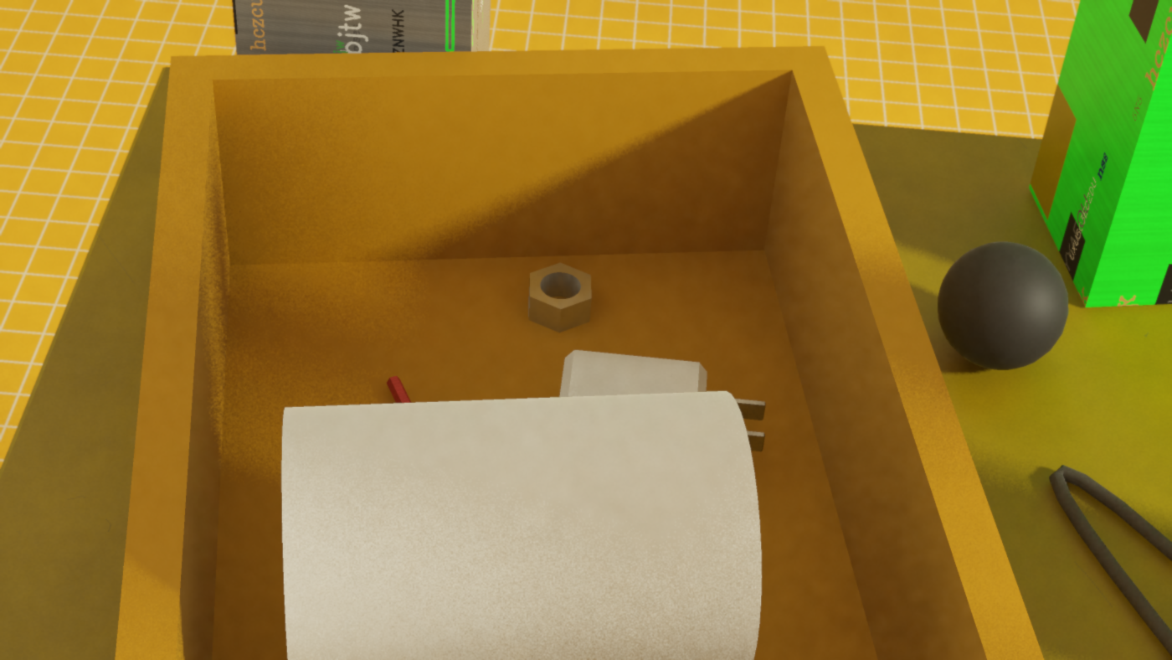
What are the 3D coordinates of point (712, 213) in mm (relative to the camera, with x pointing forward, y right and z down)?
(608, 41, -38)

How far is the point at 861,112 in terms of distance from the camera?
2191mm

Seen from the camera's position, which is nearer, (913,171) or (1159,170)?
(1159,170)

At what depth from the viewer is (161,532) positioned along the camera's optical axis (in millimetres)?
423

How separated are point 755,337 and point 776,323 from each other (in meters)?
0.010

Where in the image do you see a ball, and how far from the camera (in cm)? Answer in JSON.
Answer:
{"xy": [1002, 306], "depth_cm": 56.2}

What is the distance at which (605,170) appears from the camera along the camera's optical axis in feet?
1.940

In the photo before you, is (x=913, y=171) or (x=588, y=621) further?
(x=913, y=171)

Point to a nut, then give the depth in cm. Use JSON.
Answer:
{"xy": [563, 286], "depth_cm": 59.5}

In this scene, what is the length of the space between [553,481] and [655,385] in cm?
12.6

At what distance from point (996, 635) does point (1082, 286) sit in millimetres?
228

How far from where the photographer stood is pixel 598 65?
569 mm

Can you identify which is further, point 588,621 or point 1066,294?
point 1066,294

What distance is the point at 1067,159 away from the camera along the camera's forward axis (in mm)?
622

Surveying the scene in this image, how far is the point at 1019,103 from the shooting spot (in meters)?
2.223

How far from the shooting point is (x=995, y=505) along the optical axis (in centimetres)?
54.6

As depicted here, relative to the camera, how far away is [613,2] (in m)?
2.336

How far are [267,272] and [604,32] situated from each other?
1727 millimetres

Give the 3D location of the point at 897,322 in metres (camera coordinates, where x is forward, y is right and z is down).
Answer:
(0.489, 0.082, -0.002)
